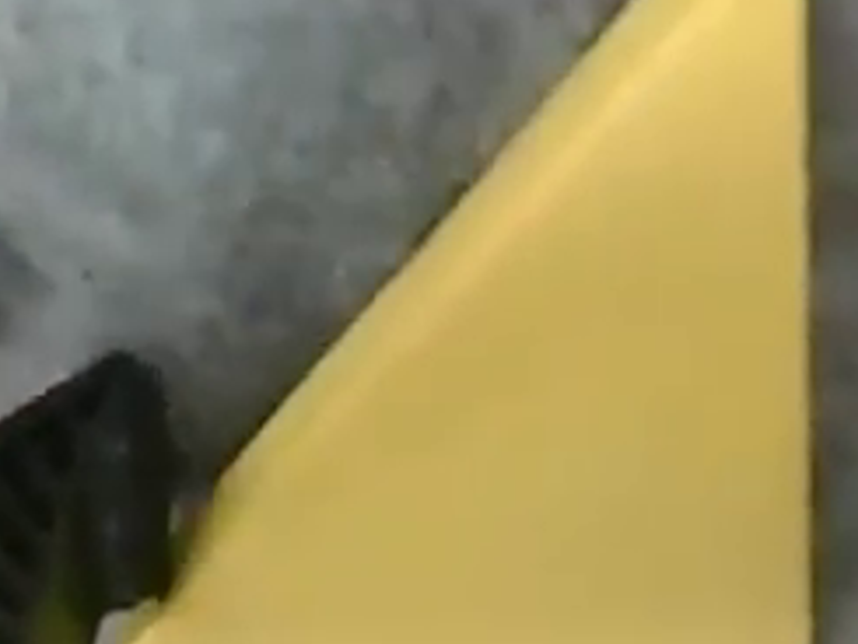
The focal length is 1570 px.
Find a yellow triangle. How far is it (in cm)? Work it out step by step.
Pixel: (492, 589)
Endpoints: (248, 451), (808, 445)
Size in pixels = √((808 − 248)² + (451 − 445)²) = 560 px
Physical size ≈ 3.8 cm
Depth = focal length × physical size / size in pixels = 1570 × 3.8 / 560 = 10.7 cm
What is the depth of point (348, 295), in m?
0.10
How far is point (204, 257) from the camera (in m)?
0.10
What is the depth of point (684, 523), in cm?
10.9
